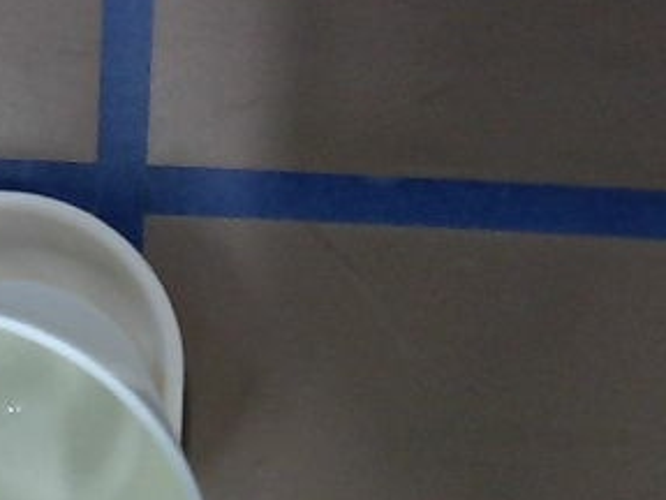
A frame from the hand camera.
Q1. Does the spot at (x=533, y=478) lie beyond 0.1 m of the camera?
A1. yes

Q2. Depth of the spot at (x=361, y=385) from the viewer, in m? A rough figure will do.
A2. about 0.23 m

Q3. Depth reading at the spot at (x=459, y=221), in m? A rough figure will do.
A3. about 0.23 m

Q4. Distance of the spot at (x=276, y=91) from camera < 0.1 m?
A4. no

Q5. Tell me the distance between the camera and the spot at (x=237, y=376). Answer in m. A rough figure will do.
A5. about 0.22 m

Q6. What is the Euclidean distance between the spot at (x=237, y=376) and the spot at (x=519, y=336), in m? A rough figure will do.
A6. about 0.06 m

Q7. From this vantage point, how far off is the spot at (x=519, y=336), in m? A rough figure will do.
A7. about 0.23 m

